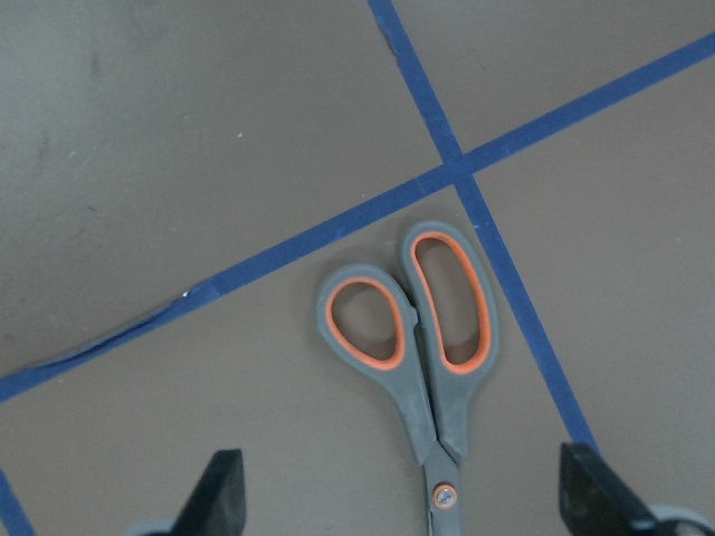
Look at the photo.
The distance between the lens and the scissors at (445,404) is 8.8 inches.
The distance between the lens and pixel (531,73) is 9.3 inches.
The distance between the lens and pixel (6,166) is 8.5 inches.
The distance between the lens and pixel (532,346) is 9.4 inches.
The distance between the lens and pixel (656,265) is 9.5 inches.
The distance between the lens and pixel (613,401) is 9.5 inches.
